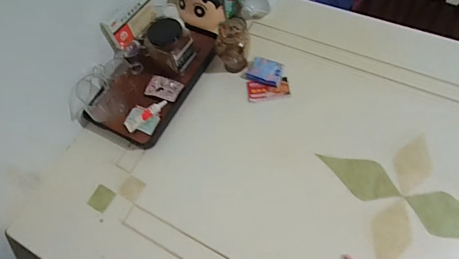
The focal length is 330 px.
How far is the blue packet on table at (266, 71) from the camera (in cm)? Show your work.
Edges: (248, 67), (282, 77)
True span: about 8.0 cm
Apparent span = sqrt((282 - 248)^2 + (77 - 67)^2) = 35 px
Distance from the camera = focal length * true span / apparent span = 330 * 8.0 / 35 = 75.4 cm
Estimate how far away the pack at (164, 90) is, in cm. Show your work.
Edges: (147, 84), (180, 93)
True span: about 7.3 cm
Apparent span = sqrt((180 - 147)^2 + (93 - 84)^2) = 34 px
Distance from the camera = focal length * true span / apparent span = 330 * 7.3 / 34 = 70.9 cm
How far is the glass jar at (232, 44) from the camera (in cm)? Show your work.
Edges: (235, 16), (230, 72)
True span: about 12.3 cm
Apparent span = sqrt((235 - 230)^2 + (72 - 16)^2) = 56 px
Distance from the camera = focal length * true span / apparent span = 330 * 12.3 / 56 = 72.5 cm
